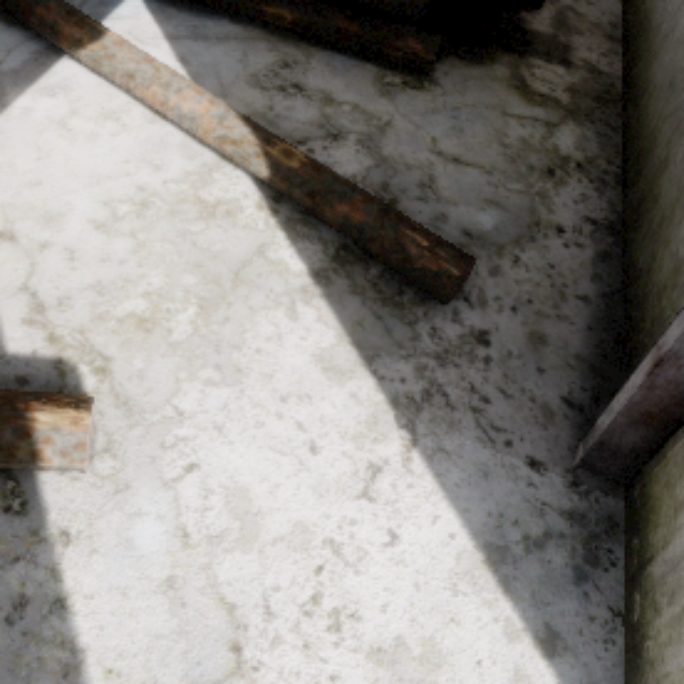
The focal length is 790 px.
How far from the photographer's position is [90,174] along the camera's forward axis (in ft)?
15.4

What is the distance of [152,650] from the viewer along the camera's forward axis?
3.27 m

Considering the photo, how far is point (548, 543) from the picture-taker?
3950 mm

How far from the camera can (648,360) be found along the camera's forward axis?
12.0ft

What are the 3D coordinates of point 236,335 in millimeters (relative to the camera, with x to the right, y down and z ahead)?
(-571, -58, 4233)

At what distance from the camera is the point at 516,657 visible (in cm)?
361

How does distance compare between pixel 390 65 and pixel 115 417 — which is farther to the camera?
pixel 390 65

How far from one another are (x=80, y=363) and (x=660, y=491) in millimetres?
2711

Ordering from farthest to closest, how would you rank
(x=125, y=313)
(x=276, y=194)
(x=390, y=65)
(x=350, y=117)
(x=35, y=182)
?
(x=390, y=65), (x=350, y=117), (x=276, y=194), (x=35, y=182), (x=125, y=313)

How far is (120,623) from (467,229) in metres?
3.08

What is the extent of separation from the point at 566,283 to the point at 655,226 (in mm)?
606

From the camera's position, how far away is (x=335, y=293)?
457cm

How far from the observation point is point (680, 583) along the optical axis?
3.43 metres

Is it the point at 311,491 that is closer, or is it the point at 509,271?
the point at 311,491

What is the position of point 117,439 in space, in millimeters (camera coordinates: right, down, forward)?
(-1047, 424, 3728)

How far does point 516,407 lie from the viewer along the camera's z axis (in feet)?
14.3

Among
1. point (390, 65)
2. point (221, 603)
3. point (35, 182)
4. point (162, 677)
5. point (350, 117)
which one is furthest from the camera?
point (390, 65)

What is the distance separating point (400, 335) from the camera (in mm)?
4488

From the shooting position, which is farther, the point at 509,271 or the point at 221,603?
the point at 509,271

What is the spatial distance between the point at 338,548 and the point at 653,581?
4.20 ft

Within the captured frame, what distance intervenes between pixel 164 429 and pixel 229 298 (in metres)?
0.88

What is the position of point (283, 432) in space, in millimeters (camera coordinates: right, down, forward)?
(-298, 398, 3960)

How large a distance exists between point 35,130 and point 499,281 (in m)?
3.09
